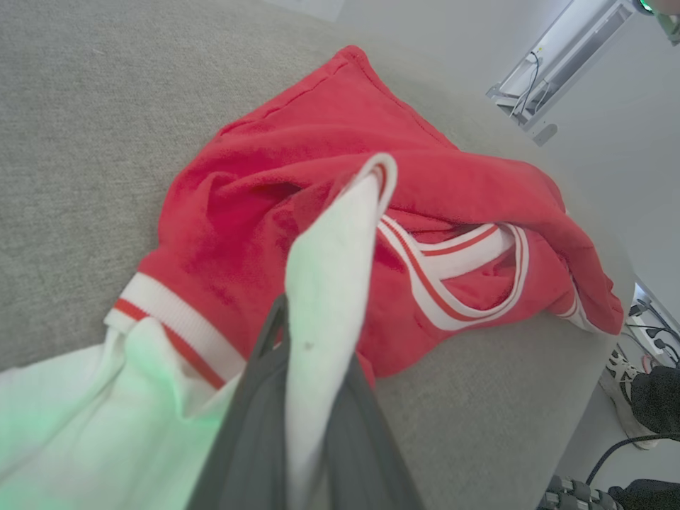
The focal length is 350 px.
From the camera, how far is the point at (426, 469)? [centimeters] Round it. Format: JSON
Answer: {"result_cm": 15}
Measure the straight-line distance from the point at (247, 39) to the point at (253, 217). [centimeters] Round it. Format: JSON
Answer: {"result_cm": 17}
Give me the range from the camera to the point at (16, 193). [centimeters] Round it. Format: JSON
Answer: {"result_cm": 11}
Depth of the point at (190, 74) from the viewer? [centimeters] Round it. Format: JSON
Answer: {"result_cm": 19}
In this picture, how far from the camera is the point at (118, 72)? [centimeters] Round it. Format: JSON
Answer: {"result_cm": 17}
